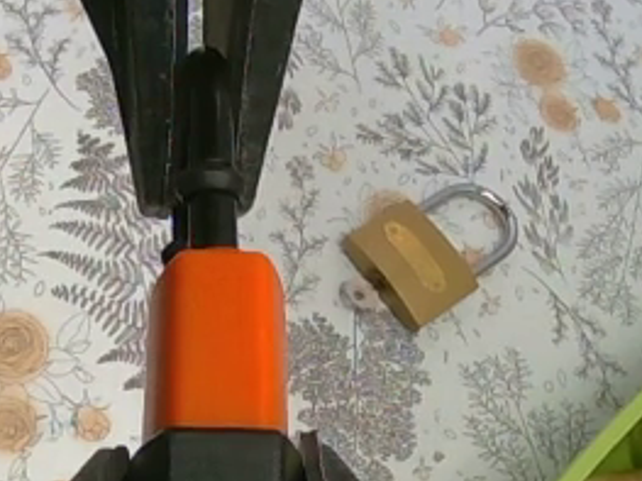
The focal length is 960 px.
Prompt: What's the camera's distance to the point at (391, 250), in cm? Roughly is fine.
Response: 55 cm.

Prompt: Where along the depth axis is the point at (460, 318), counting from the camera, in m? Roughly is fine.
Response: 0.56 m.

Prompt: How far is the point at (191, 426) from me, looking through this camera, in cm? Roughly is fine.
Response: 11 cm.

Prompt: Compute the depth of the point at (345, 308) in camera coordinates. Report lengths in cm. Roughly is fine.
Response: 54 cm.

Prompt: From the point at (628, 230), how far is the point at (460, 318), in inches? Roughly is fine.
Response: 6 in.

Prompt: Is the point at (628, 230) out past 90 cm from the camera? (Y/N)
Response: N.

